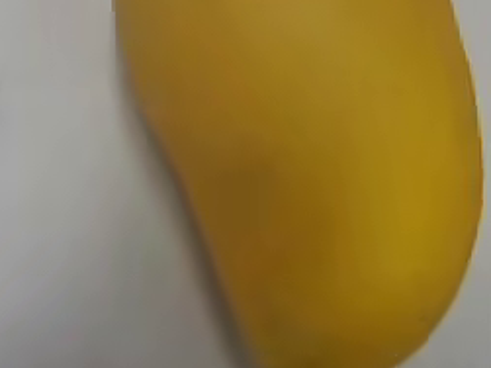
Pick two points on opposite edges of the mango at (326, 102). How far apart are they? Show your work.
True size: about 6.2 cm
Opposite edges: (159, 146), (468, 65)
Size in pixels = sqrt((468 - 159)^2 + (146 - 65)^2) = 319 px
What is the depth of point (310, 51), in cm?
16.5
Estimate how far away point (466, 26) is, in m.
0.230
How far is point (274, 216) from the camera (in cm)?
17.5
